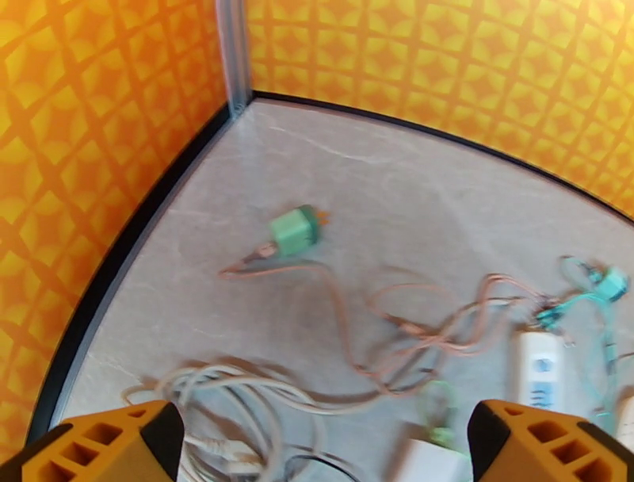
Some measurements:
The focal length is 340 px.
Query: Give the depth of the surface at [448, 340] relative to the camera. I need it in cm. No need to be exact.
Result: 30 cm
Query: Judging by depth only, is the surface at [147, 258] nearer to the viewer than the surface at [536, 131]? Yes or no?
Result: Yes
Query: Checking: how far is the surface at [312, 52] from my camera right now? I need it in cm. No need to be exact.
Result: 45 cm
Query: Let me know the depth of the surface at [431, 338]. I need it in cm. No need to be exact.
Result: 30 cm
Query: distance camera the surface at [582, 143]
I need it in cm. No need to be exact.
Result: 38 cm
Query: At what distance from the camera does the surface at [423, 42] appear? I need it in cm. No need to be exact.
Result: 38 cm
